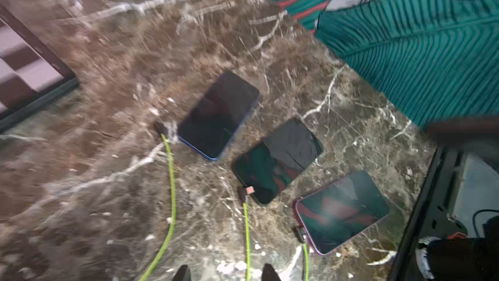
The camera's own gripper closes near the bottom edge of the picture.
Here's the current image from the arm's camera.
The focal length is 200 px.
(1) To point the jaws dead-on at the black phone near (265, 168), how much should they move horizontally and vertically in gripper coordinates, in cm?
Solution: Right 5.8 cm; down 4.6 cm.
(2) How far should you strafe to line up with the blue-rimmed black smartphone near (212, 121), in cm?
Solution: Left 1.7 cm.
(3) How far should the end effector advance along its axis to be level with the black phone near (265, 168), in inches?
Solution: 7.2 in.
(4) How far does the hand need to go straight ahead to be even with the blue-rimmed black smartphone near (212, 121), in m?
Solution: 0.221 m.
